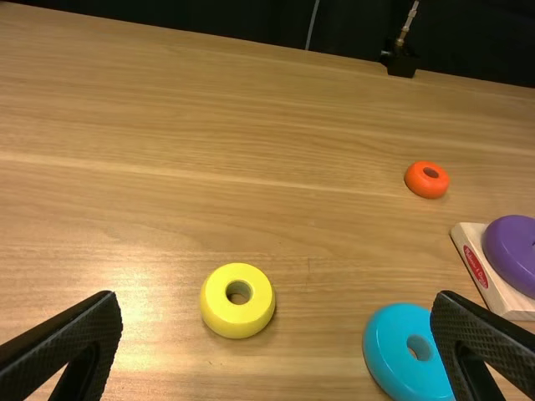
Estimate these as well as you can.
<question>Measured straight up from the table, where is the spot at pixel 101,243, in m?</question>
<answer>0.000 metres.</answer>
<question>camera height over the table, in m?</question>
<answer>0.207 metres.</answer>
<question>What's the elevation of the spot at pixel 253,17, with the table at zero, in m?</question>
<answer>0.027 metres.</answer>
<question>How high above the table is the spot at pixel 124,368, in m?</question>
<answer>0.000 metres.</answer>
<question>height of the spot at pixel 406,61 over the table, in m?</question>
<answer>0.026 metres.</answer>
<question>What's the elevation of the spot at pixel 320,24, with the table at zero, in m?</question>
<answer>0.036 metres.</answer>
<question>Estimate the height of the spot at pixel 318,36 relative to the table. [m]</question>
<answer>0.016 metres.</answer>
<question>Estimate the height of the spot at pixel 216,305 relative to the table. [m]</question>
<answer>0.021 metres.</answer>
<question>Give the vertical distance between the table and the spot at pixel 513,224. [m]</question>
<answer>0.040 metres.</answer>
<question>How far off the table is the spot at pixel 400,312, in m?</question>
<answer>0.019 metres.</answer>
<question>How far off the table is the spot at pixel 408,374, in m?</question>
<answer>0.020 metres.</answer>
